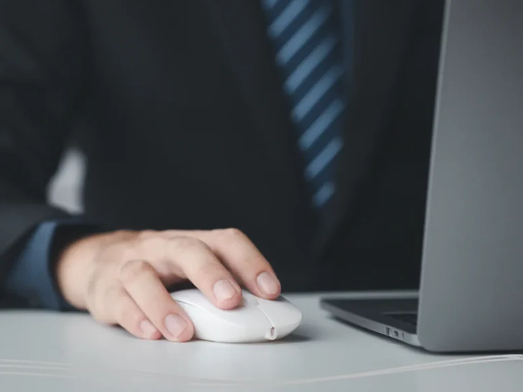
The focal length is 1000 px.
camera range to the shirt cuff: 85 cm
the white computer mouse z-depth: 66 cm
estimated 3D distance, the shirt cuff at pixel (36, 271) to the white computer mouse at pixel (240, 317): 24 cm
